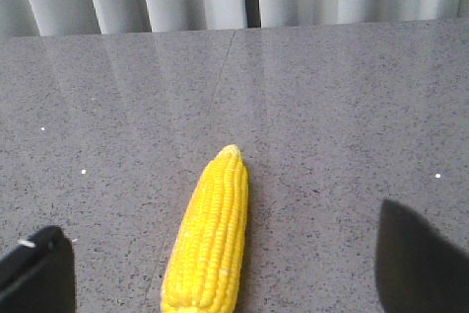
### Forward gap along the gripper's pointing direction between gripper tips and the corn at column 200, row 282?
about 6.2 in

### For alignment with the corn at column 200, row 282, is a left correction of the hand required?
yes

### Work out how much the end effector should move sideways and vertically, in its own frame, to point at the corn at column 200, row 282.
left by 0.6 in, then down by 5.2 in

